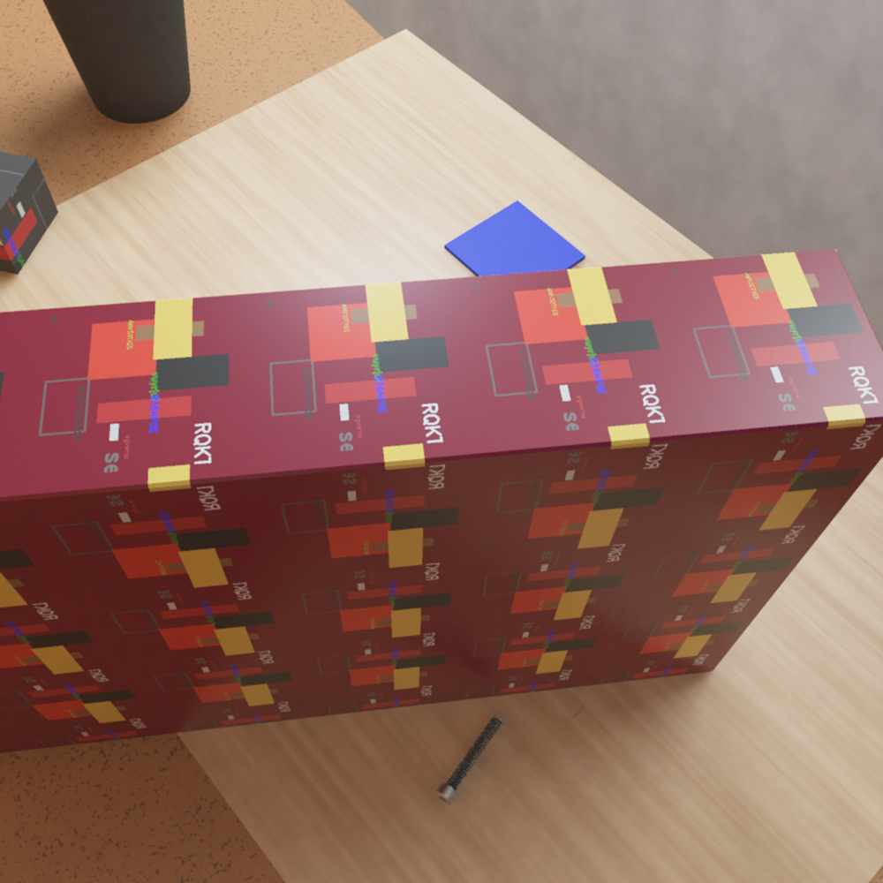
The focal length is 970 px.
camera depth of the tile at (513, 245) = 513 mm.
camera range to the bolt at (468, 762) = 366 mm.
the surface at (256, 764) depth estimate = 369 mm.
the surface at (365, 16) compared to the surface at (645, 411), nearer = The surface at (645, 411).
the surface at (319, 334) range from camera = 244 mm.
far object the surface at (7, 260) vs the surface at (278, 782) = The surface at (7, 260).
